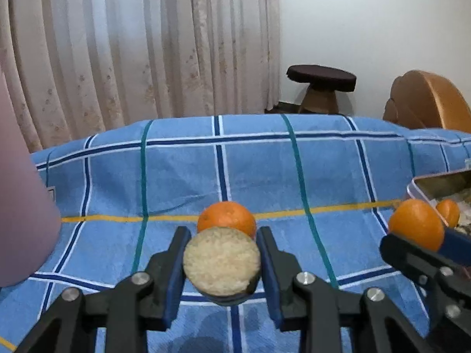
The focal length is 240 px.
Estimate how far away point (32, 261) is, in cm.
16.2
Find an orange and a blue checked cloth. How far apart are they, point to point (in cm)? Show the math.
Orange: pixel (226, 213), depth ≈ 18.2 cm
Blue checked cloth: pixel (123, 196), depth ≈ 23.2 cm
Gap in the image plane ≈ 10.7 cm
Depth gap = 23.2 − 18.2 = 5.0 cm
Total distance = √(gap in the image plane² + depth gap²) = √(10.7² + 5.0²) = 11.8 cm
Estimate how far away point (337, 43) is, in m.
1.907
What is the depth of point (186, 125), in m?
0.258
